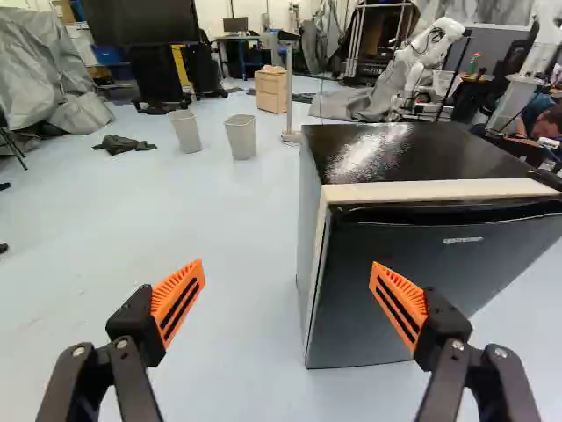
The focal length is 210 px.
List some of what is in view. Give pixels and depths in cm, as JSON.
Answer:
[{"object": "fridge", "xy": [429, 273], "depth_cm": 43.2}, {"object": "dark cloth", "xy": [124, 142], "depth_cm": 236.4}, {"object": "wooden drawer box", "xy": [271, 90], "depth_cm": 324.7}]

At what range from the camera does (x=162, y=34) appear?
2.809 m

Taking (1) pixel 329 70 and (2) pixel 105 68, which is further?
(1) pixel 329 70

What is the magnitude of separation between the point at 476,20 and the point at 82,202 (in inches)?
191.40

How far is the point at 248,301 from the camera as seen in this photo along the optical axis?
3.422ft

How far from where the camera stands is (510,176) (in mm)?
398

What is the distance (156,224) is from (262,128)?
2.074 m

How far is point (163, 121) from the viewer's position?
128.60 inches

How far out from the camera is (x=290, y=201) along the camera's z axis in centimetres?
166.3

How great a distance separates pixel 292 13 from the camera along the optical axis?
6.301 meters

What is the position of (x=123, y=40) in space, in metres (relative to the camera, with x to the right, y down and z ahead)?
(-2.331, -2.525, 2.830)

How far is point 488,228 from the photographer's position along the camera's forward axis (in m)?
0.349

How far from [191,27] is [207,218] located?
2.987 meters

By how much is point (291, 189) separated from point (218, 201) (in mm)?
614

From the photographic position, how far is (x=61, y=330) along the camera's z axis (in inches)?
36.46

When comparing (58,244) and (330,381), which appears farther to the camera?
(58,244)

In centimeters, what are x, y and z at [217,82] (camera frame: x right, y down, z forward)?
(-149.7, -285.3, 430.4)

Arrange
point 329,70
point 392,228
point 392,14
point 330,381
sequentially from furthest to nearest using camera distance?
point 329,70, point 392,14, point 330,381, point 392,228
